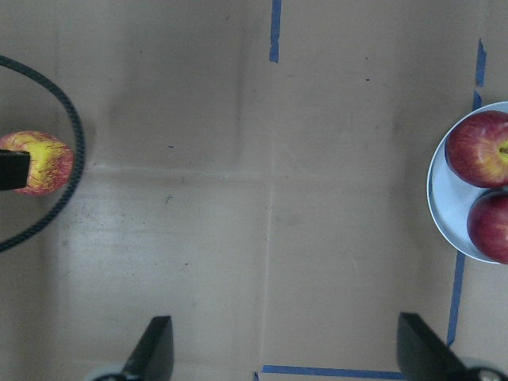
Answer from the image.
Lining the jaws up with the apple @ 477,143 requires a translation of 8 in to the right and 3 in up.
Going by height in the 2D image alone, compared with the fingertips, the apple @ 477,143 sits higher.
